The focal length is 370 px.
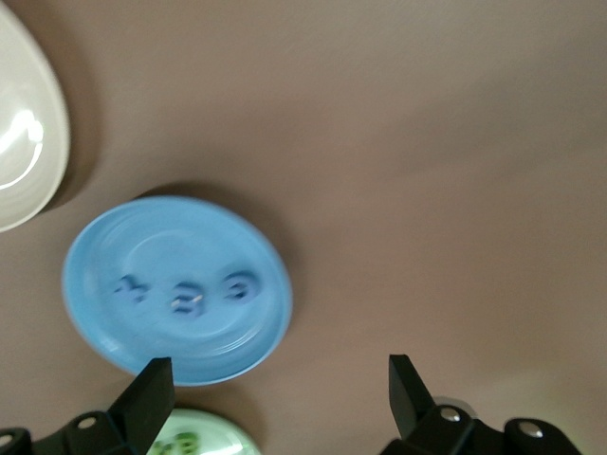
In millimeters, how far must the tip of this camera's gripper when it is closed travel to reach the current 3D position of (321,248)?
181

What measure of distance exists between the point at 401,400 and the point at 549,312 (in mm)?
332

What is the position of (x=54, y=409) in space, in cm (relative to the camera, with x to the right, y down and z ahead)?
(-28.7, 20.6, 41.6)

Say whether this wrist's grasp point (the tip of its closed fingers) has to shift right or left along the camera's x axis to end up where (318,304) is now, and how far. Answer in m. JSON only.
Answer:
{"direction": "right", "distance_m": 0.023}

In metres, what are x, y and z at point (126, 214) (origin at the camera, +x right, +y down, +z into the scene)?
(-0.149, -0.012, 0.304)

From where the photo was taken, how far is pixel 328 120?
0.957 ft

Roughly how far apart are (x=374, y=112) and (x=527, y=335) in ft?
0.96

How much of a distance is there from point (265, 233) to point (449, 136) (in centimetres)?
17.6

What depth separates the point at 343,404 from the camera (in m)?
0.42

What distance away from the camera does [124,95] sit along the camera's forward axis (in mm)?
280

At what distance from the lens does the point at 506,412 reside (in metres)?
0.43

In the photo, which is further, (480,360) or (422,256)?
(480,360)

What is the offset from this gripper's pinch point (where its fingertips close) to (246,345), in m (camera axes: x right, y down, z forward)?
(-0.048, 0.055, 0.198)

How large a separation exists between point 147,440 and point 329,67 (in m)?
0.26

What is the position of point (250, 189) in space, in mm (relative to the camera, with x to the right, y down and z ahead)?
(-47, -34, 313)

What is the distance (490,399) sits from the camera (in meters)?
0.42

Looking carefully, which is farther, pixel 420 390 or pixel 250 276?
pixel 250 276

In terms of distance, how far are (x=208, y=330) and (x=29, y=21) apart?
0.946ft

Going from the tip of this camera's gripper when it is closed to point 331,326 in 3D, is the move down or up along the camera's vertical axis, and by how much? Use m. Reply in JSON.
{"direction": "down", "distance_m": 0.040}

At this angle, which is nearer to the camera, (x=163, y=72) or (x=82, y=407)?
(x=163, y=72)

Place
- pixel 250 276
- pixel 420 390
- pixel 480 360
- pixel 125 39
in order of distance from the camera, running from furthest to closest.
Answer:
pixel 480 360 > pixel 250 276 > pixel 125 39 > pixel 420 390

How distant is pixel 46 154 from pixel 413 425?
1.043 ft

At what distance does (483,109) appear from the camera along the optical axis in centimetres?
29.2

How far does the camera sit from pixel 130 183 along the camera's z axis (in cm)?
30.9

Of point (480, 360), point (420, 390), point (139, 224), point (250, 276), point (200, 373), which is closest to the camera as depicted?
point (420, 390)

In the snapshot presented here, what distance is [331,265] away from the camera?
13.62 inches

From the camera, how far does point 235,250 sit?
1.084ft
